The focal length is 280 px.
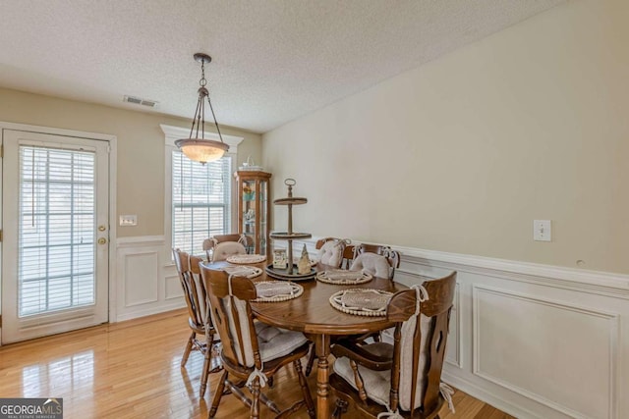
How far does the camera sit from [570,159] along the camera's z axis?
1566mm

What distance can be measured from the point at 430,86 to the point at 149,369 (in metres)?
3.21

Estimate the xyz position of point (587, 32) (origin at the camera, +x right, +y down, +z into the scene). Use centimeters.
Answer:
(148, -96, 151)

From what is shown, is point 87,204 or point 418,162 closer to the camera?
point 418,162

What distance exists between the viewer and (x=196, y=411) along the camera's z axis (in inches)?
70.1

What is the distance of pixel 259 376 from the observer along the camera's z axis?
139cm

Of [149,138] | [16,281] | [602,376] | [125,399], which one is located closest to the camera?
[602,376]

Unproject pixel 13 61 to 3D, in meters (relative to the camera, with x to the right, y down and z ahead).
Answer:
(-2.39, -1.18, 2.21)

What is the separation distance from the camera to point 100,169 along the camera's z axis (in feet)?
10.5

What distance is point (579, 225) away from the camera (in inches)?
60.7

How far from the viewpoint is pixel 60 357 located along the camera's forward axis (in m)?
2.46

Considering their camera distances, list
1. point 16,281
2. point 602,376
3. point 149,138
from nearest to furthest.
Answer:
point 602,376 < point 16,281 < point 149,138

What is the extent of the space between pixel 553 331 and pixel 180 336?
10.2 ft

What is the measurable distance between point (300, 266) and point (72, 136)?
117 inches

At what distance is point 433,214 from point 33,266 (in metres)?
3.91

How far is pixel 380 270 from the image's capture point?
6.65 feet

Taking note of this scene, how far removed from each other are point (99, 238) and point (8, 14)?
87.9 inches

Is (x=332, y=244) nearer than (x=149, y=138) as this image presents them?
Yes

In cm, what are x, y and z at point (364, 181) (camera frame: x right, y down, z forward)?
(49, -28, 277)

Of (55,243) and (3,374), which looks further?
(55,243)

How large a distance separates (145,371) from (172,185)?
220 centimetres

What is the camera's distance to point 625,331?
1390 mm

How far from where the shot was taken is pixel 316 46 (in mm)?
2037
